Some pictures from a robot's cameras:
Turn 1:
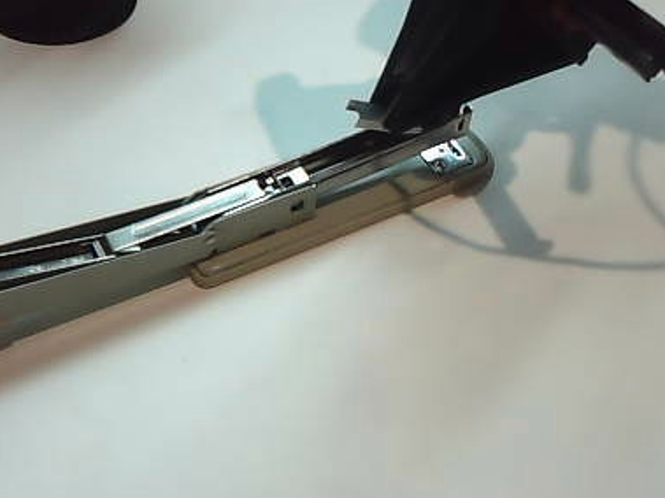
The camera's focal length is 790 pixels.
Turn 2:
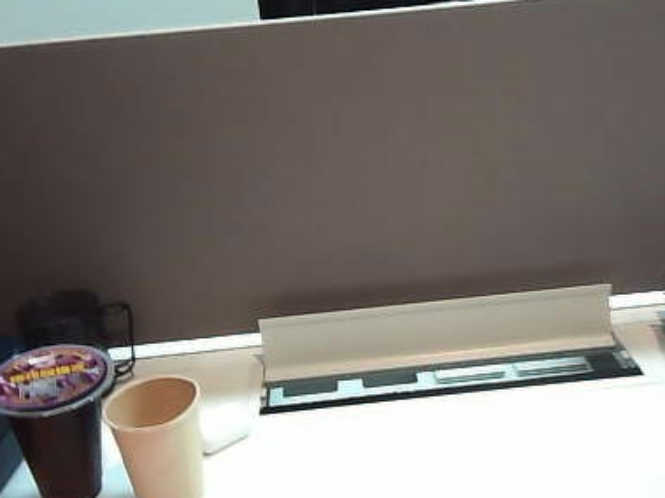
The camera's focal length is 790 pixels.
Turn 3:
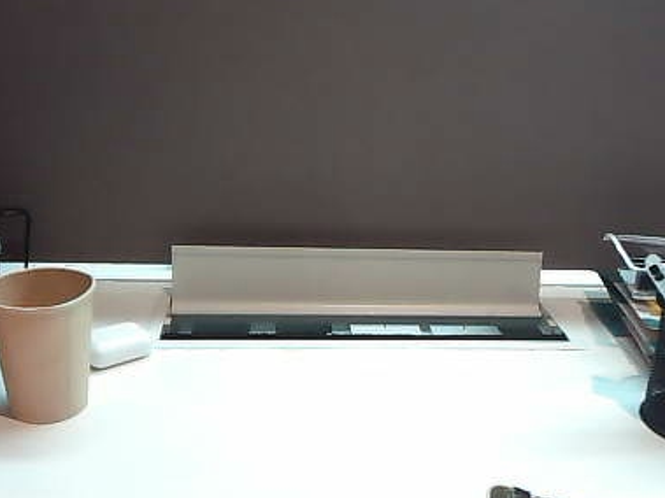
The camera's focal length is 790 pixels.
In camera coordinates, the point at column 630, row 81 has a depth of 30.3 inches.
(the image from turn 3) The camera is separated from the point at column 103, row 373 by 25.2 inches.
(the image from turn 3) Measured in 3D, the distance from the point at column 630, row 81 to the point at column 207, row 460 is 21.2 inches.
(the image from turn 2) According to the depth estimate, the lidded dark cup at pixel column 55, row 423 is 23.7 inches from the camera.
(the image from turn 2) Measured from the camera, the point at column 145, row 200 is 31.3 inches away.
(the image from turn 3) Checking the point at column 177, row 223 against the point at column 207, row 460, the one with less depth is the point at column 207, row 460.
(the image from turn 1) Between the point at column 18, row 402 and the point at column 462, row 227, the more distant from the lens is the point at column 462, row 227.
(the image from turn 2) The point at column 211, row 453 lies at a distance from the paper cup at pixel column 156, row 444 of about 4.5 inches.
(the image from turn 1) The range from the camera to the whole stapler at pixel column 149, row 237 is 12.4 inches.
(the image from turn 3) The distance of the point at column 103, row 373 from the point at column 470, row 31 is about 17.5 inches.
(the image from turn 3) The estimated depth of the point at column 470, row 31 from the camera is 29.2 inches.
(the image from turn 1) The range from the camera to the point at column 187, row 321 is 12.8 inches.
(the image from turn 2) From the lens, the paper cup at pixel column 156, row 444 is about 23.4 inches away.
